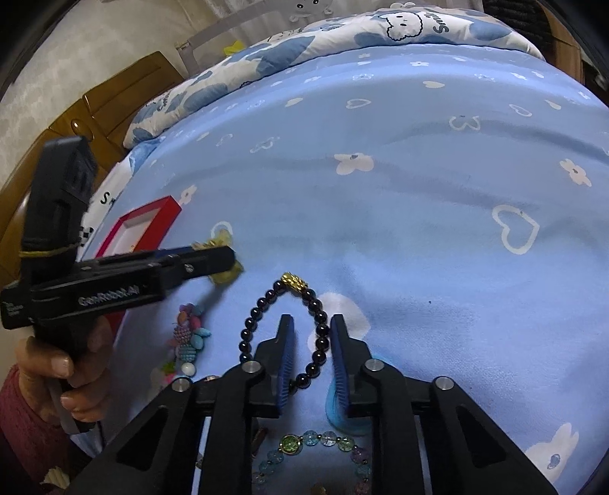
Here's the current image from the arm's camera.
1. how far away is the spot at (137,120) from the spot at (226,96)
Give it in cm. Tell me briefly.
Roughly 62.2 centimetres.
2. What depth would a depth sensor at the camera report for the spot at (156,225)? Give it in cm. Tell me briefly.
Close to 24.8 centimetres.
3. Estimate how far from the lens the spot at (226,96) is. Give it in cm. Tell me briefly.
Its depth is about 67.6 centimetres.
4. In this image, which is closer: the spot at (331,102) or the spot at (300,312)? Tell me briefly.
It looks like the spot at (300,312) is nearer.
5. The spot at (460,272) and the spot at (205,404): distance? Give it in cm. Tell me briefly.
13.5 centimetres
6. The spot at (137,120) further away than the spot at (205,404)?
yes
7. From this vantage point, how far off is the spot at (460,272)? Give it in cm. Tell me briefly.
11.1 centimetres from the camera.
8. Give me the direct distance from the spot at (331,102) to the spot at (300,312). Give it in cm. Tell me briefly.
Roughly 31.5 centimetres in a straight line.
